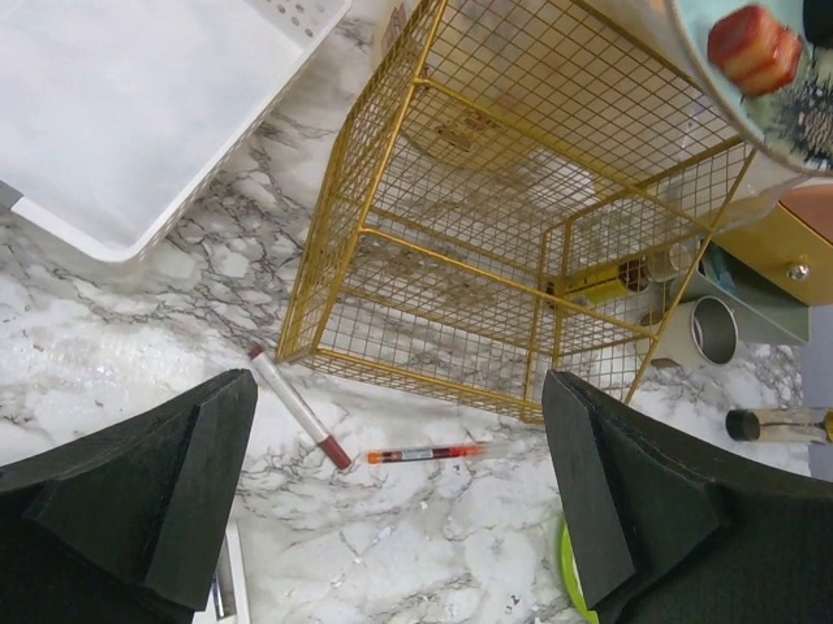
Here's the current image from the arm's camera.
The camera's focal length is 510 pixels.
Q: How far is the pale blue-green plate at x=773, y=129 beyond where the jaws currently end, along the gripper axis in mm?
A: 119
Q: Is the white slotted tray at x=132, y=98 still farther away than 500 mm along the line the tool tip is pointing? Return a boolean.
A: false
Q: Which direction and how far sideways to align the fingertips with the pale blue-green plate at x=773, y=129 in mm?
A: 158 to the right
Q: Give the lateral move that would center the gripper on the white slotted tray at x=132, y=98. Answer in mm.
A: 221 to the left
